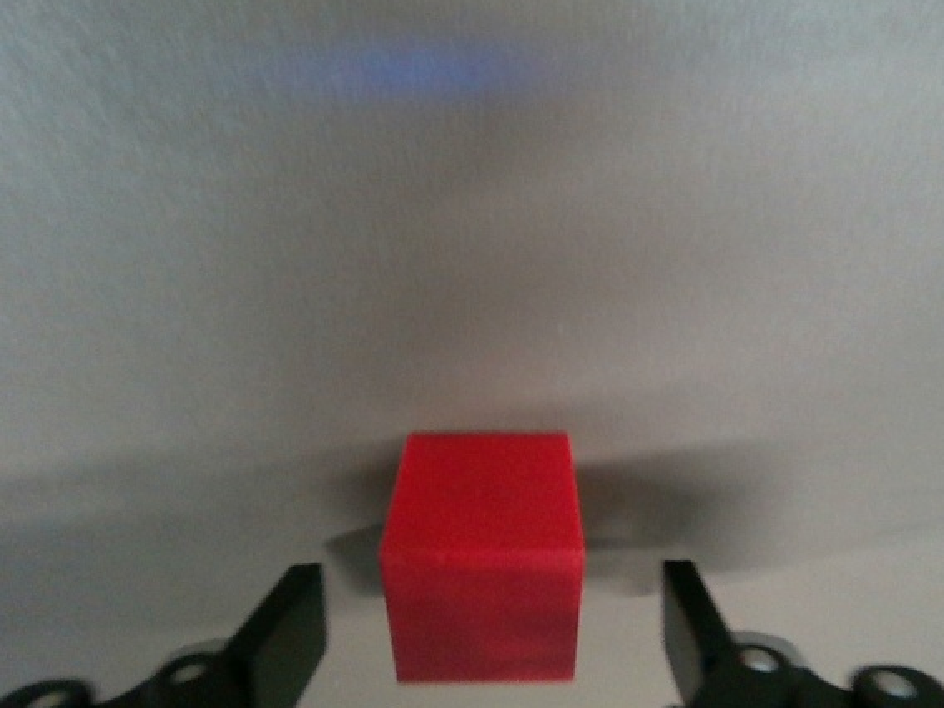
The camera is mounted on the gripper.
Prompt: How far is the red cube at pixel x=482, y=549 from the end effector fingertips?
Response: I'd put it at 0.056 metres.

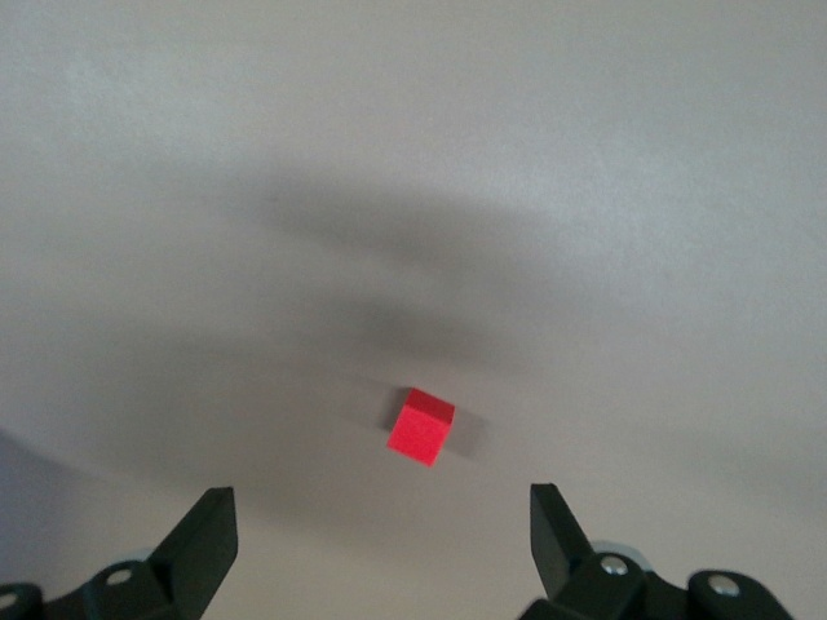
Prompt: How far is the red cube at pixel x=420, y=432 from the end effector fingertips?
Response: I'd put it at 0.181 metres.

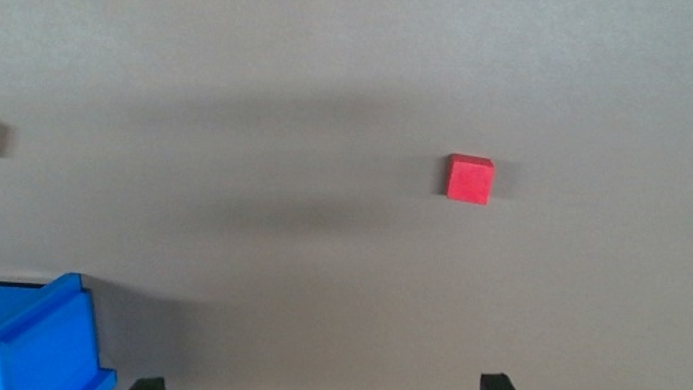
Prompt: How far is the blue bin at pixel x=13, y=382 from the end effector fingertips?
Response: I'd put it at 0.411 metres.

